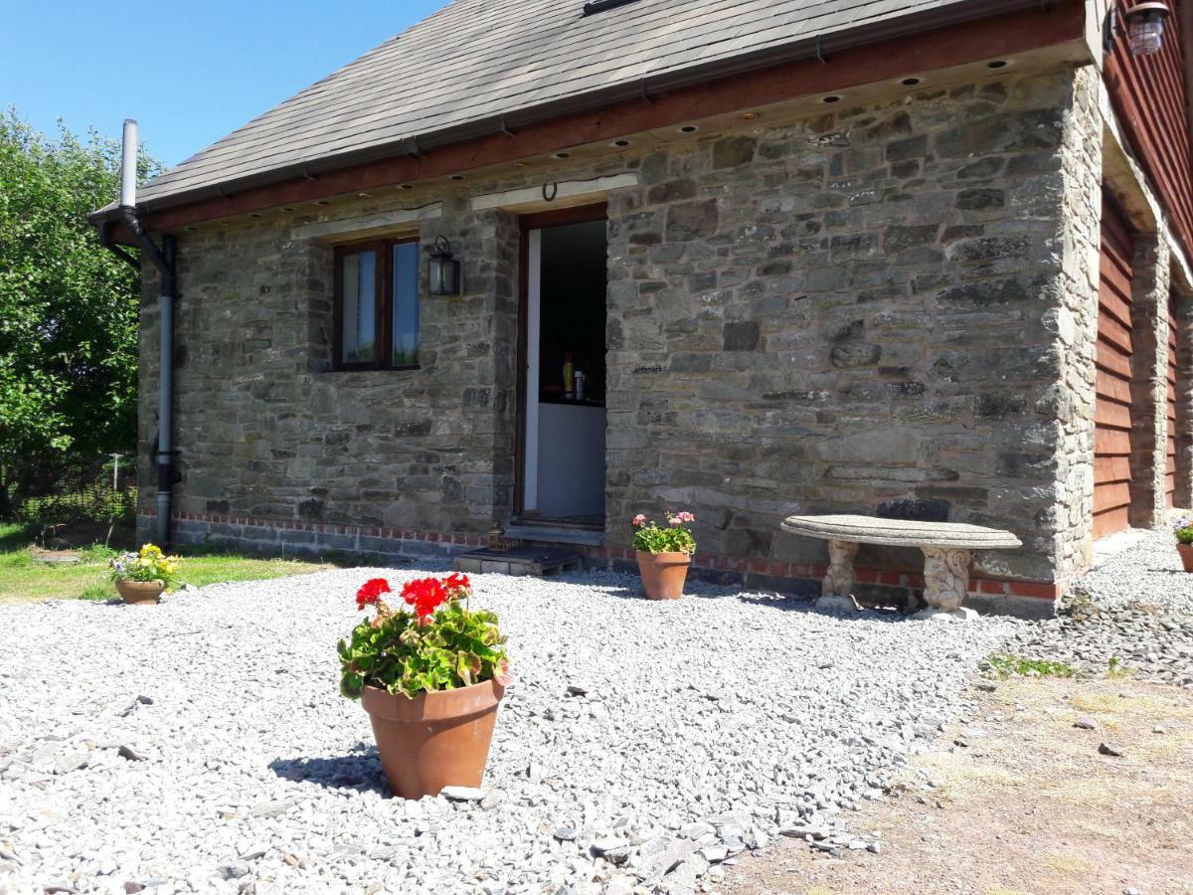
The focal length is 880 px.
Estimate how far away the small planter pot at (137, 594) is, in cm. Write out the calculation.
Endpoints: (115, 588), (165, 589)
Actual size ≈ 32.6 cm
Apparent size = √((165 - 115)² + (589 - 588)²) = 50 px
Depth = focal length · actual size / apparent size = 880 · 32.6 / 50 = 573.8 cm
